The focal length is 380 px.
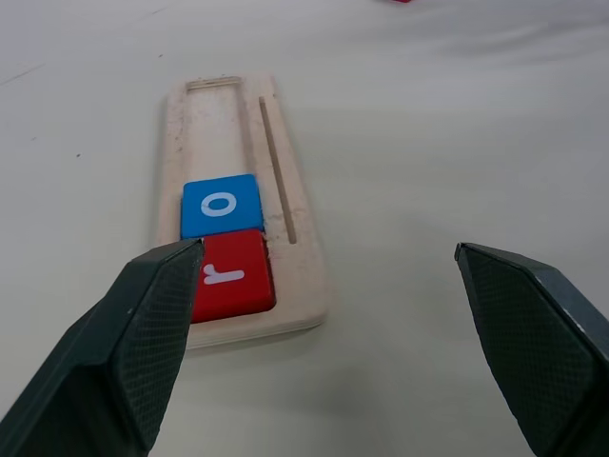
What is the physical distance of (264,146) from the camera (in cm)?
19.7

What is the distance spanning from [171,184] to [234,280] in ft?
0.240

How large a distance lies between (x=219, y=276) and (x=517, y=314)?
0.310ft

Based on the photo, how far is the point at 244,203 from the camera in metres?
0.159

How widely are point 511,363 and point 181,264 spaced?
0.240 ft

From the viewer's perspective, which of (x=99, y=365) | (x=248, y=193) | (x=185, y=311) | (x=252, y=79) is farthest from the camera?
(x=252, y=79)

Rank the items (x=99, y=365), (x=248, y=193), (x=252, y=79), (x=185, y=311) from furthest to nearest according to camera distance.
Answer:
(x=252, y=79)
(x=248, y=193)
(x=185, y=311)
(x=99, y=365)

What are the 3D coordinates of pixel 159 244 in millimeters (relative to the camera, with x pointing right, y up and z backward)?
(-60, -6, -154)

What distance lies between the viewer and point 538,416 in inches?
2.71

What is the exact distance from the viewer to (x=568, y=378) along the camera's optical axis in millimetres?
62

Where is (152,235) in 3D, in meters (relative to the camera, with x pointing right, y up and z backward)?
(-0.064, -0.002, -0.159)

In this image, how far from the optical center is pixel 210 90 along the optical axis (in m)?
0.238

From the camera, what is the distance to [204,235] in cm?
14.8

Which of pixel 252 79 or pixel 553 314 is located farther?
pixel 252 79

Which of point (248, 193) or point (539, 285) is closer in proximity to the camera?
point (539, 285)

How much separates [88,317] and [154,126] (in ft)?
0.583

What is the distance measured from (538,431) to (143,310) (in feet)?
0.246

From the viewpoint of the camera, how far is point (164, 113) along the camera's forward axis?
0.224 m

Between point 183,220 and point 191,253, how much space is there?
0.224 ft

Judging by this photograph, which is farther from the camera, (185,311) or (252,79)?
(252,79)

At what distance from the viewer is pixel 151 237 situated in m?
0.158

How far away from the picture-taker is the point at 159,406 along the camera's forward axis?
7.1 centimetres

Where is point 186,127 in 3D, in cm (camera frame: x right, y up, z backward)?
(-6.7, 5.9, -21.3)
